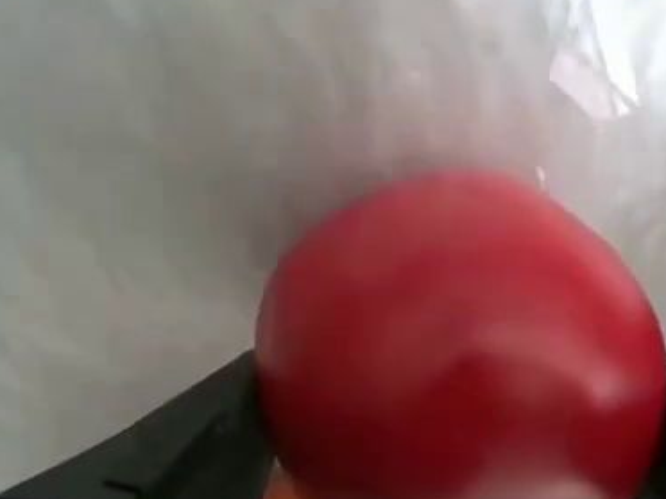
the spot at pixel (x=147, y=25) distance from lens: 99 millimetres
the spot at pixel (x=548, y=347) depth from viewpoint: 74 millimetres
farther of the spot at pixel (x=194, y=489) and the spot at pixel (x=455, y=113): The spot at pixel (x=455, y=113)
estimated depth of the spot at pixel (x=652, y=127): 112 millimetres
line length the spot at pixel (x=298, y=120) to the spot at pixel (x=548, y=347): 61 millimetres
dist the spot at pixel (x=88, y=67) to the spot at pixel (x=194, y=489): 71 millimetres
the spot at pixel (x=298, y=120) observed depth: 108 millimetres
